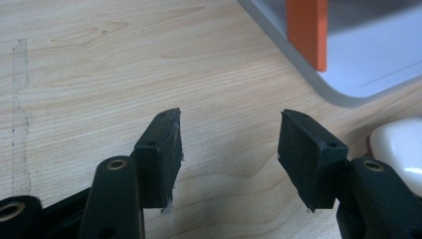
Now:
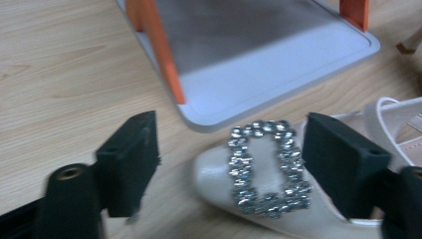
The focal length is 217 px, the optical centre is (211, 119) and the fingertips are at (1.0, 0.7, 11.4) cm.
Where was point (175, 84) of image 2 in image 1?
[323, 46]
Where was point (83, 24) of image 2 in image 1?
out of view
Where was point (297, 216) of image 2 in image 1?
out of view
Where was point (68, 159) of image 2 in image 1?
[194, 126]
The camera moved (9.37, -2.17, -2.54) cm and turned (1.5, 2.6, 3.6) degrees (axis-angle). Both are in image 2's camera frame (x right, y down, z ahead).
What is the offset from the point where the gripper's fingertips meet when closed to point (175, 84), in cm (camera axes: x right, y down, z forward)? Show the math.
In image 1: (323, 46)
Lens distortion: small
Corrected for the turn = (323, 46) rotated by (-1.5, -2.6, -3.6) degrees = (305, 47)
Disparity in x = 305 - 175 = 130 px
Pixels from centre = 305 - 211 = 94 px
Depth = (focal length · move right - pixels from centre · move ahead) / disparity = (217 · 9.37 - 94 · (-2.54)) / 130 = (2033.29 - (-238.76)) / 130 = 2272.05 / 130 = 17.5 cm
Right of the camera = (x - centre x) · depth / focal length = (175 - 211) · 17.5 / 217 = -2.9 cm
Down from the camera = (y - centre y) · depth / focal length = (84 - 119) · 17.5 / 217 = -2.8 cm
From the fingertips = (right, down, depth) - fingertips = (-2.9, -2.8, 17.5) - (1.0, 0.7, 11.4) = (-3.9, -3.5, 6.1) cm
Between the fingers? no
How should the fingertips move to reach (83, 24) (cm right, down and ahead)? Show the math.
In image 1: out of view, so can't triangulate
Depth by eye ≈ 25.3 cm
Right of the camera ≈ -15.1 cm
Down from the camera ≈ -11.3 cm
From the fingertips = (right, down, depth) - fingertips = (-15.1, -11.3, 25.3) - (1.0, 0.7, 11.4) = (-16.1, -12.0, 13.9) cm
Between the fingers? no
